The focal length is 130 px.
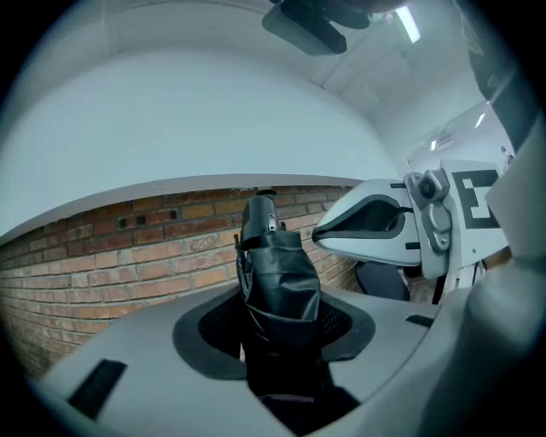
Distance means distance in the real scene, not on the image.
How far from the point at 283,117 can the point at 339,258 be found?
2.489ft

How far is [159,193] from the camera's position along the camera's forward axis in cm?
30.8

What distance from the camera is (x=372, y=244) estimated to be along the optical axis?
0.301 feet

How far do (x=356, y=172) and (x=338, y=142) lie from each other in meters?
0.213

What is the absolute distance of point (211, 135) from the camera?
339 mm

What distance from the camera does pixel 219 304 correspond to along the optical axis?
0.227ft

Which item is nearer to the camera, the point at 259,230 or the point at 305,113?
the point at 259,230

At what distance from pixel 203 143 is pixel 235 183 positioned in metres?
0.156

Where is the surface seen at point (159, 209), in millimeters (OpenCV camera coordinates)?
(-374, -33, 351)

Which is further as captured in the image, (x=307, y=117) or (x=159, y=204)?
(x=307, y=117)

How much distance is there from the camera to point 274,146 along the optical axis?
1.418 feet

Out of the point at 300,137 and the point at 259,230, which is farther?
the point at 300,137

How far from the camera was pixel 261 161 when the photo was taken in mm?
392

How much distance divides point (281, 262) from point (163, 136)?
0.469m

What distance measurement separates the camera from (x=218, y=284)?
379mm

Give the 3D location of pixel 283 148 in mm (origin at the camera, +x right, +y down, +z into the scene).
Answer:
(45, -270, 450)

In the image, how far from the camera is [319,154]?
0.540 metres

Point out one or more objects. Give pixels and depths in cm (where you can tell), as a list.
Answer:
- folded umbrella (277, 274): 7.3 cm
- brick wall (128, 255)
